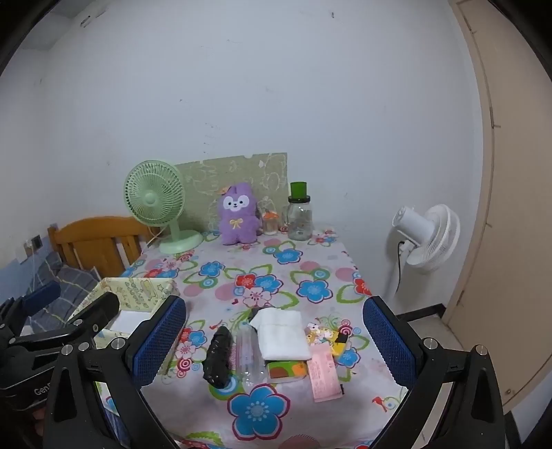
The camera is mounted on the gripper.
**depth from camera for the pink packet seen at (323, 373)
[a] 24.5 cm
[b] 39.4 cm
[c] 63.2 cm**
a

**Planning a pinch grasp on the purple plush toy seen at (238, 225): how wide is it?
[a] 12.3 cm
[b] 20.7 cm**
a

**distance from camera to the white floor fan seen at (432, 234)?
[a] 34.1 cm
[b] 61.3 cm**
b

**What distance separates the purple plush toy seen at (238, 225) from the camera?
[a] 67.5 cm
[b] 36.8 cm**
a

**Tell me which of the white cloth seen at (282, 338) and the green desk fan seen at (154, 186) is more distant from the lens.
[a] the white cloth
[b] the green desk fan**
b

